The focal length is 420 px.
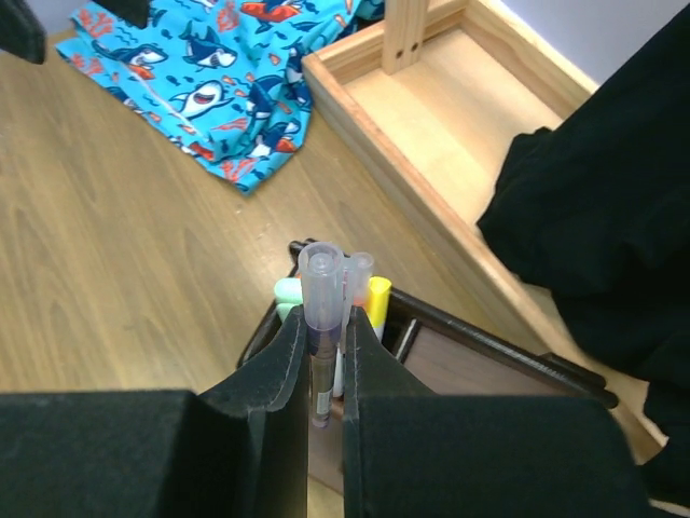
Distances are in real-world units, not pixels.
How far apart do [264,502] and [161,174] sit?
0.445 metres

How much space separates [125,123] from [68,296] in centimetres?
20.7

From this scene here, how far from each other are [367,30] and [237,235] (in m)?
0.265

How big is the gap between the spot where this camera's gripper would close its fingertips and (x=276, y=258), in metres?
0.269

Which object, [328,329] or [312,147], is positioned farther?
[312,147]

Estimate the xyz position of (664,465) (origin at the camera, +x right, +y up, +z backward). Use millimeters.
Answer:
(166, -107, -219)

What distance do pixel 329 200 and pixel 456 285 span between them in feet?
0.501

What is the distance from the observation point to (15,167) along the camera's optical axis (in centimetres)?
45.3

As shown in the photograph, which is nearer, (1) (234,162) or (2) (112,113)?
(1) (234,162)

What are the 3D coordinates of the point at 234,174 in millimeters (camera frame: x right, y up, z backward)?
(-114, 88, -427)

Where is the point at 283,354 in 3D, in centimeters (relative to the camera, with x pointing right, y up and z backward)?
(-1.5, -2.2, -10.0)

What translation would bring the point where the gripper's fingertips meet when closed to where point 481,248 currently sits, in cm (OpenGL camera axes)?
(11.8, 3.0, -20.6)

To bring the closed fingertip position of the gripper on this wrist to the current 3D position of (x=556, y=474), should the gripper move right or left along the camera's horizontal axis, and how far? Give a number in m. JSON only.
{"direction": "right", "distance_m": 0.021}

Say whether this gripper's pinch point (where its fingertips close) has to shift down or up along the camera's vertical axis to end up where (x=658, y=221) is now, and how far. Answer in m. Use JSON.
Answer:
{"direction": "up", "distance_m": 0.044}

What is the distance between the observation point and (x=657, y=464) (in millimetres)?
223

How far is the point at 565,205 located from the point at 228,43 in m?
0.433

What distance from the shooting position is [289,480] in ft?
0.277

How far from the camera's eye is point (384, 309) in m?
0.236

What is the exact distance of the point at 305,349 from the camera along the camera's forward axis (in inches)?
4.38

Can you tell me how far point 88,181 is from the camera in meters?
0.445

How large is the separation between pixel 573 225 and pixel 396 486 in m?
0.348

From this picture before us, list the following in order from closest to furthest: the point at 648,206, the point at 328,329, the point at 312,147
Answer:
the point at 328,329 < the point at 648,206 < the point at 312,147

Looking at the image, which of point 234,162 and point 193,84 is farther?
point 193,84

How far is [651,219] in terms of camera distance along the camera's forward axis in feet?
0.873

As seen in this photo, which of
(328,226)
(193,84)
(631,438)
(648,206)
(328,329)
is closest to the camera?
(631,438)

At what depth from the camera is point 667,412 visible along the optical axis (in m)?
0.231

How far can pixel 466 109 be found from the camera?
0.478 meters
